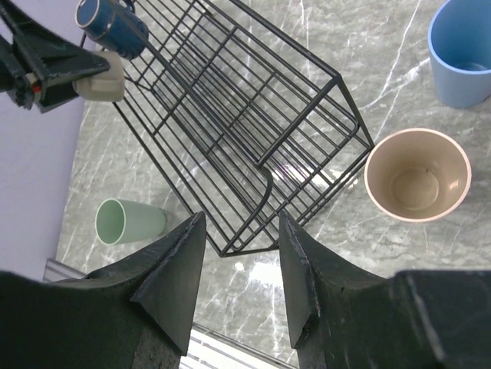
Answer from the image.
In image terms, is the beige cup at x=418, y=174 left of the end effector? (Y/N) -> N
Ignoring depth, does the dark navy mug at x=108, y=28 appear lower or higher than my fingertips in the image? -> The dark navy mug at x=108, y=28 is higher in the image.
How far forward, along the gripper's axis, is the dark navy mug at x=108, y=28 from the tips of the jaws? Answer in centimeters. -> Still 34 cm.
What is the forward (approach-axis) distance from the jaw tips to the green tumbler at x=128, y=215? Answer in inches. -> Approx. 7 in.
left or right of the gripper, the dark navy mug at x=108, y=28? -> Easy: left.
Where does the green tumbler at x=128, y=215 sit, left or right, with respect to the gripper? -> Confirmed: left.
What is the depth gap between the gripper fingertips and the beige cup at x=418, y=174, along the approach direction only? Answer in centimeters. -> Roughly 18 cm.
